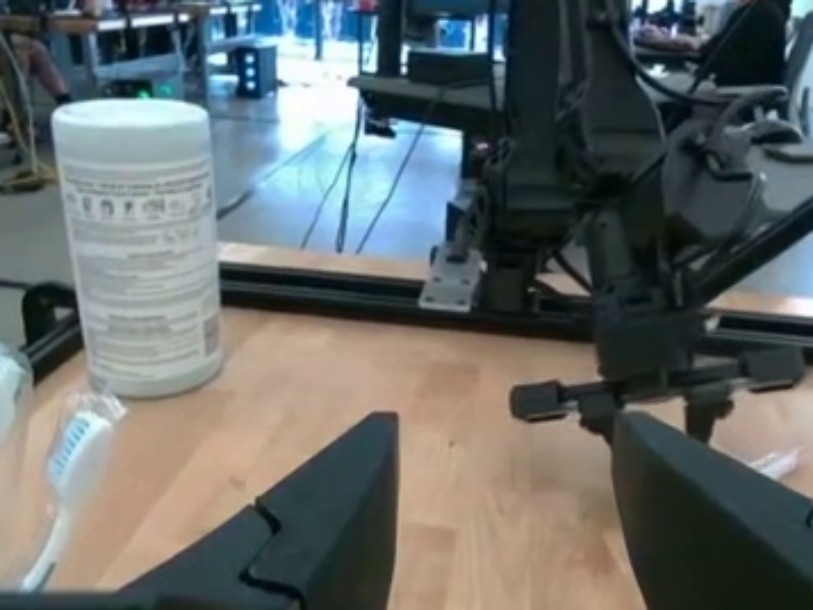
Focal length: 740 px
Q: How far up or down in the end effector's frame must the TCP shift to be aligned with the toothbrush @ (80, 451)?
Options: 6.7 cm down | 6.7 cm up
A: 6.7 cm down
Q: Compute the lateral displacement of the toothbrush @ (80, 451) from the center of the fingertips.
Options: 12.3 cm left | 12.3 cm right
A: 12.3 cm left
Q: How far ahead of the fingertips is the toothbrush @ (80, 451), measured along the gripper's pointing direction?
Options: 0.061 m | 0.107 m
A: 0.107 m
